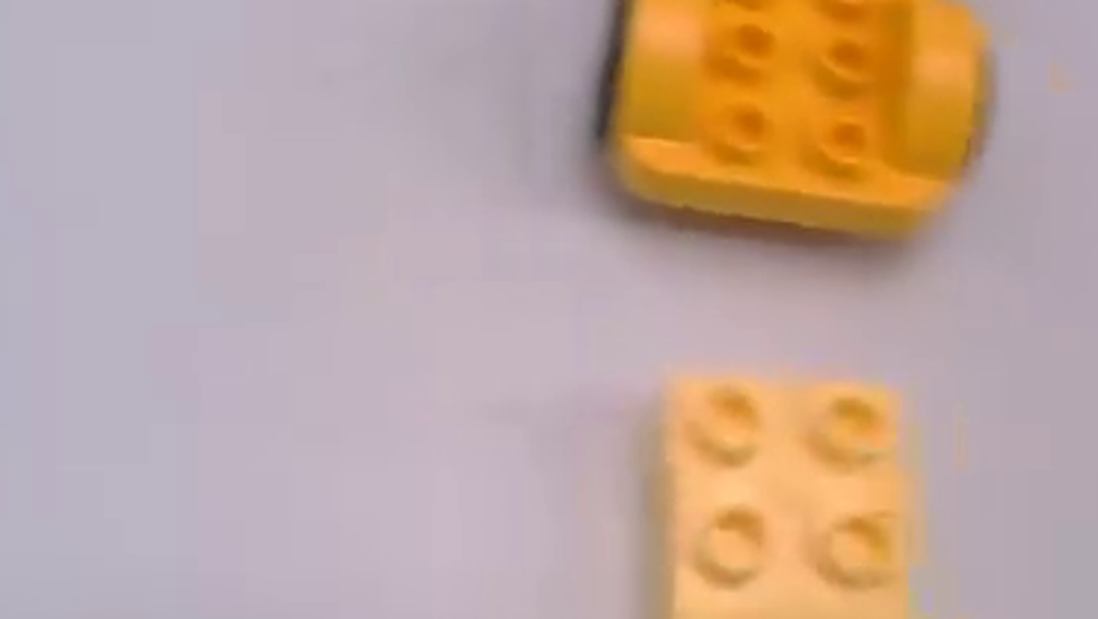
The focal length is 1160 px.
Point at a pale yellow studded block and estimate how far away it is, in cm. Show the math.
Position in the image: (785, 573)
Endpoints: (652, 568), (910, 568)
Apparent span = 910 - 652 = 258 px
Real span ≈ 3.2 cm
Depth = focal length × real span / apparent span = 1160 × 3.2 / 258 = 14.4 cm
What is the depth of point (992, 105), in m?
0.216
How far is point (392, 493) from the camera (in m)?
0.164
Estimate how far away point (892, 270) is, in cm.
19.5
